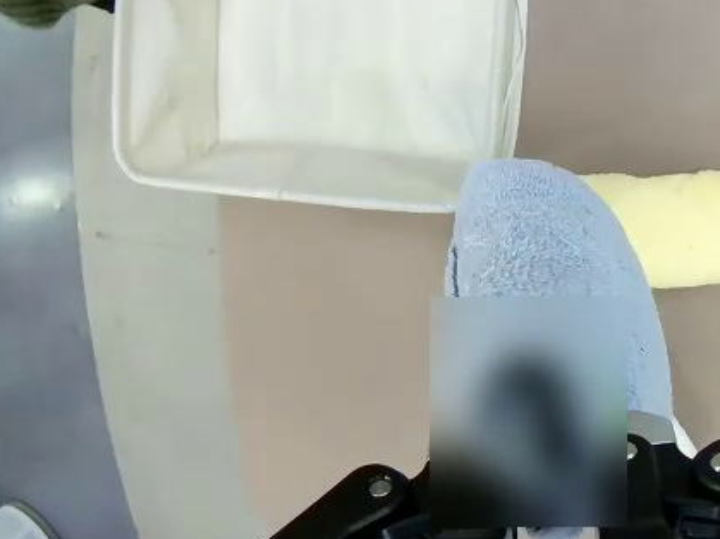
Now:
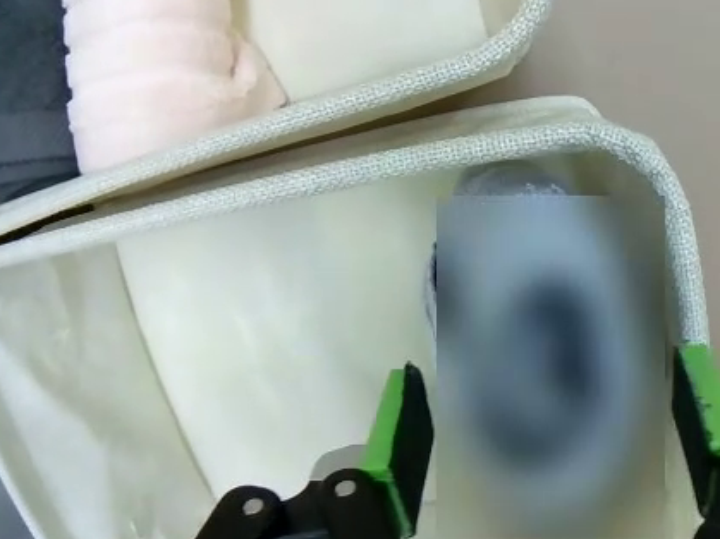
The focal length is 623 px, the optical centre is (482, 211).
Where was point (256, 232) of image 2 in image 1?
out of view
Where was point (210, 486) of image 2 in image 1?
[219, 116]
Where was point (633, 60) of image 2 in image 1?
out of view
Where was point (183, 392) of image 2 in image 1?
[233, 43]
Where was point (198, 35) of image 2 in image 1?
out of view
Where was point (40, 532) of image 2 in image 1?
[120, 55]
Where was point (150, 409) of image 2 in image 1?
[210, 41]
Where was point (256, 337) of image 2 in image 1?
[296, 16]
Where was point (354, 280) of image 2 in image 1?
out of view
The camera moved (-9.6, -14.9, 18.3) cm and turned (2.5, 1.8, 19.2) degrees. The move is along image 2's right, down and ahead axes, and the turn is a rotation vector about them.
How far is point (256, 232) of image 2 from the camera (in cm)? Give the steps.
Same point in image 1: out of view, so can't triangulate
Depth: about 30.3 cm
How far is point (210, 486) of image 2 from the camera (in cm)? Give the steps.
Same point in image 1: (219, 116)
Lens distortion: too large to triangulate
Depth: about 33.3 cm
